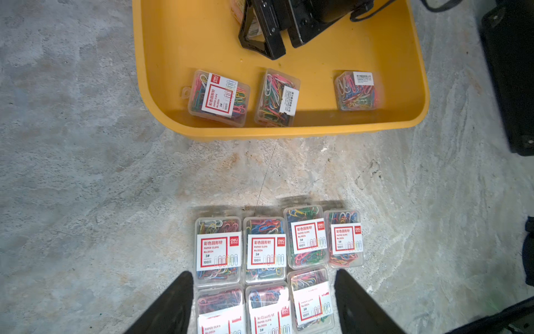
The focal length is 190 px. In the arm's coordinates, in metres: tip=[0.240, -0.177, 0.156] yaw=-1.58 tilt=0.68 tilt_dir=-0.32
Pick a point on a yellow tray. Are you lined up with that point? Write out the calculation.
Yellow tray: pixel (184, 32)
Where the gripper would land if lowered vertically: (238, 238)
Error right in the picture ≈ -0.076 m
Error up in the picture ≈ 0.252 m
Picture right, in the arm's axes = (cos(yaw), sin(yaw)) = (cos(-1.58), sin(-1.58)) = (-0.009, -1.000)
Picture up, in the arm's axes = (-sin(yaw), cos(yaw)) = (1.000, -0.009)
Move = error right × picture right + error up × picture up = -0.076 × (-0.009, -1.000) + 0.252 × (1.000, -0.009) = (0.253, 0.074) m
Target = tip + move = (0.240, -0.177) + (0.253, 0.074) = (0.493, -0.103) m
Length of the move = √(0.253² + 0.074²) = 0.264 m
Lined up (within 0.02 m)? 0.264 ≥ 0.02, so no
